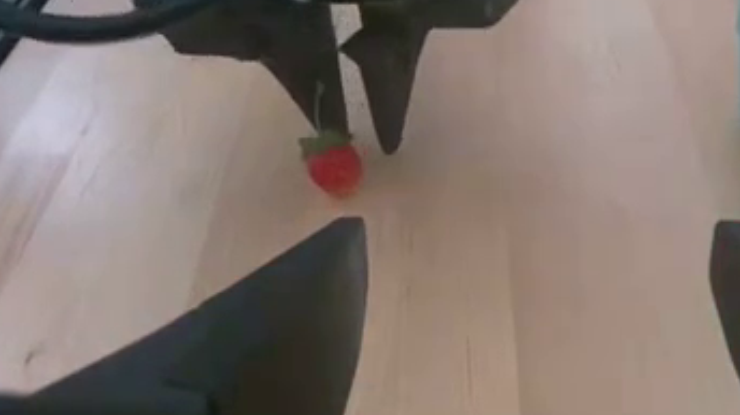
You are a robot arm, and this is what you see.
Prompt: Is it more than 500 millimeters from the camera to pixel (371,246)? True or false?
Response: false

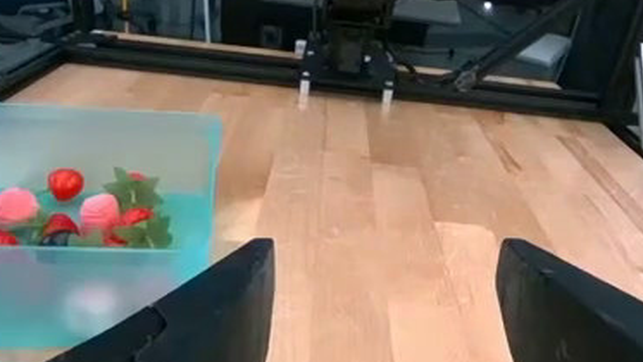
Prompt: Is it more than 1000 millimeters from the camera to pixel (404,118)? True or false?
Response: false

